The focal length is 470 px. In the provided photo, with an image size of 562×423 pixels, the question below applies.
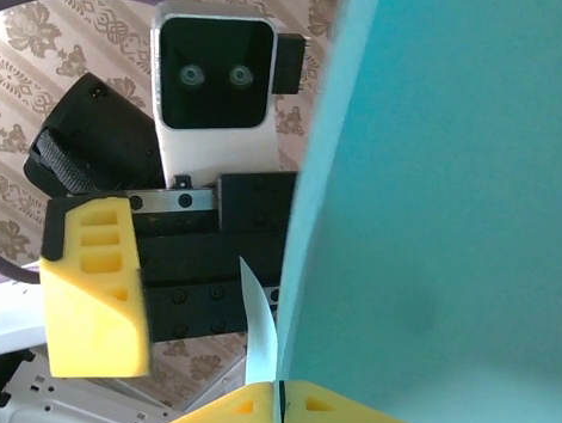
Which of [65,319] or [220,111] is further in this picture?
[220,111]

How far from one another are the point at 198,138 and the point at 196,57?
0.104 feet

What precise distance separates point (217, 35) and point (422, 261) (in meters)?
0.104

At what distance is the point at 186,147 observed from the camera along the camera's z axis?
0.617ft

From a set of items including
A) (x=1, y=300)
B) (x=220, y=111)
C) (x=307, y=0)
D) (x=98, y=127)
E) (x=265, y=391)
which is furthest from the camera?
(x=307, y=0)

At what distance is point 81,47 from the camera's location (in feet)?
1.983

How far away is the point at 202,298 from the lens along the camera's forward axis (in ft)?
0.630

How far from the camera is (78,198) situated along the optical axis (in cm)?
15.4

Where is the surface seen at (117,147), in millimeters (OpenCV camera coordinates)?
(-84, -33, 239)

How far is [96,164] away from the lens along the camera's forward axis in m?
0.239

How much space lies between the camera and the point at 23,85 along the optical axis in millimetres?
613

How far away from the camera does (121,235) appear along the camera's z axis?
0.141m

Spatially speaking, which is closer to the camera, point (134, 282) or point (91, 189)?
point (134, 282)

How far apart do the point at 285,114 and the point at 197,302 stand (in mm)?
528

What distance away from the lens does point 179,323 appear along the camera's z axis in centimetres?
19.1

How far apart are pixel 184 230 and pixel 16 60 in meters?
0.547

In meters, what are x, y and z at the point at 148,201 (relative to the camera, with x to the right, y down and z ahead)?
(-0.053, -0.004, 0.187)

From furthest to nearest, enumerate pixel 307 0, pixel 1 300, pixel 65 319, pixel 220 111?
pixel 307 0, pixel 1 300, pixel 220 111, pixel 65 319

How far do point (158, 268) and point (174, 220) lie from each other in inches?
0.82

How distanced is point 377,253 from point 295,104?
1.885ft

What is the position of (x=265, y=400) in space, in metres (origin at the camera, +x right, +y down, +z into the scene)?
(-0.003, 0.033, 0.079)

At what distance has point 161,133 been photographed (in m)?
0.184

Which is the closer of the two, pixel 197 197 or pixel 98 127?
pixel 197 197
